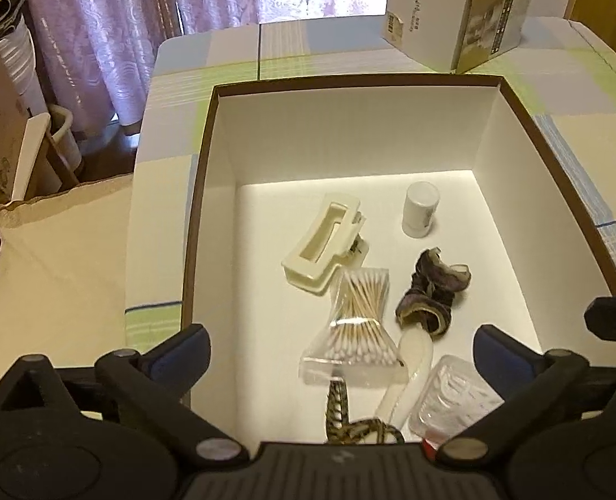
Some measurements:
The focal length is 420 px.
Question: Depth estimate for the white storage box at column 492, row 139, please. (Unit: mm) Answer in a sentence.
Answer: The camera sees the white storage box at column 492, row 139 at a depth of 346 millimetres.

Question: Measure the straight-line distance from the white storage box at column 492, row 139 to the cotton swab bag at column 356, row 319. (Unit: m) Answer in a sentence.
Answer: The cotton swab bag at column 356, row 319 lies at a distance from the white storage box at column 492, row 139 of about 0.205 metres.

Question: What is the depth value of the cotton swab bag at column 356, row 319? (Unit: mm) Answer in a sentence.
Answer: The depth of the cotton swab bag at column 356, row 319 is 298 millimetres.

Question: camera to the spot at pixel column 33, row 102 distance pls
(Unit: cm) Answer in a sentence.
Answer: The camera is separated from the spot at pixel column 33, row 102 by 109.3 centimetres.

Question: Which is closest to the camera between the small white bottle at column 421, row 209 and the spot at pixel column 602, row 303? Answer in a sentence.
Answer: Between the small white bottle at column 421, row 209 and the spot at pixel column 602, row 303, the one more in the foreground is the spot at pixel column 602, row 303.

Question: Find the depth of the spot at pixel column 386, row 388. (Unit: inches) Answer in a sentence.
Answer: The spot at pixel column 386, row 388 is at a depth of 11.2 inches.

